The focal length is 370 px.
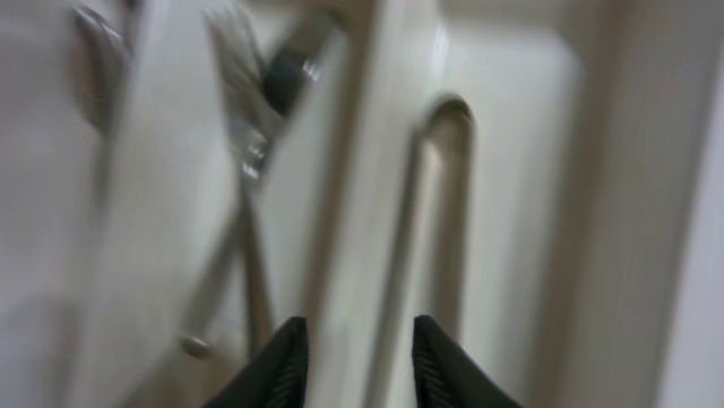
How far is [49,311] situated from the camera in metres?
0.213

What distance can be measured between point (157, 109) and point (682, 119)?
0.636 feet

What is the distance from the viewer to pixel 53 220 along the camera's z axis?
0.697ft

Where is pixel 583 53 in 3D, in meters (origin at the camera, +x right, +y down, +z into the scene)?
(0.091, -0.062, 0.150)

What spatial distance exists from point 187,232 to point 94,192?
75 mm

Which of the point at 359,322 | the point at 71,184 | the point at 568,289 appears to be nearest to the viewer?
the point at 568,289

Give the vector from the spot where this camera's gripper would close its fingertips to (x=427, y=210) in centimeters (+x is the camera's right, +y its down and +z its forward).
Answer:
(2.9, -3.1, 6.8)

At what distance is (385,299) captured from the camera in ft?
0.539

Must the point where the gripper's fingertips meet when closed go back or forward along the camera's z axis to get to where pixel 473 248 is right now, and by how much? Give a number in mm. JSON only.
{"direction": "forward", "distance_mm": 62}

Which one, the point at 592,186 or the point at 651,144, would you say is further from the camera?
the point at 592,186

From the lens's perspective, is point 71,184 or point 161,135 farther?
point 71,184

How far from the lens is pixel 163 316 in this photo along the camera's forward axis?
18.1cm

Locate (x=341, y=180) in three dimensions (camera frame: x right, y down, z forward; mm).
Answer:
(-10, -11, 174)

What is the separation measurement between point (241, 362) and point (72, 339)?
0.109 meters

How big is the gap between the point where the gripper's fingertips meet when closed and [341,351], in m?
0.081

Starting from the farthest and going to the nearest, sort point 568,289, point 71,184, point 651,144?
point 71,184
point 568,289
point 651,144

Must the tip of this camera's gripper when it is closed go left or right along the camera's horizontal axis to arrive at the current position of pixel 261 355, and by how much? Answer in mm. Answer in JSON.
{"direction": "left", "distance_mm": 19}

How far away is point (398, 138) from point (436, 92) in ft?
0.095

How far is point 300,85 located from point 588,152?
5.14 inches

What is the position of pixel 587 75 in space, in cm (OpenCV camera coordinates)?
(9.2, -5.3, 15.0)

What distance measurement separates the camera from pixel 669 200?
4.24 inches

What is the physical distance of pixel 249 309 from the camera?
18.2 cm

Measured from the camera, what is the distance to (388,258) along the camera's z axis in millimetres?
166

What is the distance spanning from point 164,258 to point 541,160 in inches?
6.99

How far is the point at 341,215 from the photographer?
0.567 ft

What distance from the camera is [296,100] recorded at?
0.585ft

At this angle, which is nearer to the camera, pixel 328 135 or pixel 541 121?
pixel 541 121
